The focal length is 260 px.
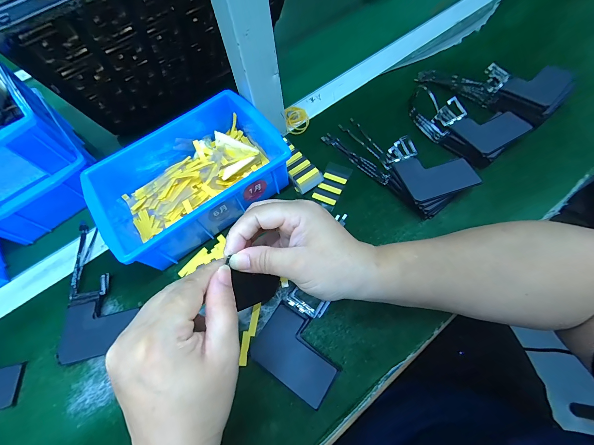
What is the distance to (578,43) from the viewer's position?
454mm

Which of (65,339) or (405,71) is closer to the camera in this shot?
(65,339)

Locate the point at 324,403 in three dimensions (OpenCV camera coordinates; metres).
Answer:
(0.024, 0.155, 0.224)

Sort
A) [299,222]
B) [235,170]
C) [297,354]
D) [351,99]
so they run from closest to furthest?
[299,222], [297,354], [235,170], [351,99]

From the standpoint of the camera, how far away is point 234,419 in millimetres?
230

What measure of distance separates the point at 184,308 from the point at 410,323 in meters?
0.207

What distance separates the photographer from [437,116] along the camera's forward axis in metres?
0.347

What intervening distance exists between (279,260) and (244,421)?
0.514ft

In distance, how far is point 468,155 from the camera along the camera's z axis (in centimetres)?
31.9

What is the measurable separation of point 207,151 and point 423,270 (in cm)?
28.9

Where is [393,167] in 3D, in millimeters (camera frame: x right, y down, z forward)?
(111, -63, 301)

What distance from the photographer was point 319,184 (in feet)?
1.075

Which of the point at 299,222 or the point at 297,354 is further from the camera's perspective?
the point at 297,354

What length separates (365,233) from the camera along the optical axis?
29.3 centimetres

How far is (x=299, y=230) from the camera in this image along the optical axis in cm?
19.0

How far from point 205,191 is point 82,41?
0.168 m

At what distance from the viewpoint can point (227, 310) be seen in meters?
0.165

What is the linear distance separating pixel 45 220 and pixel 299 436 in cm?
37.7

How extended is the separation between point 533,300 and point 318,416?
0.636ft

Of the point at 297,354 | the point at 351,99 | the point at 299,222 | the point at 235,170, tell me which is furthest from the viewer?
the point at 351,99

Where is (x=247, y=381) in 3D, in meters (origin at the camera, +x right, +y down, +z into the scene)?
(-0.045, 0.145, 0.238)

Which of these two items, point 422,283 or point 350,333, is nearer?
point 422,283

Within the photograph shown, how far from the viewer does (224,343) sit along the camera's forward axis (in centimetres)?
15.4
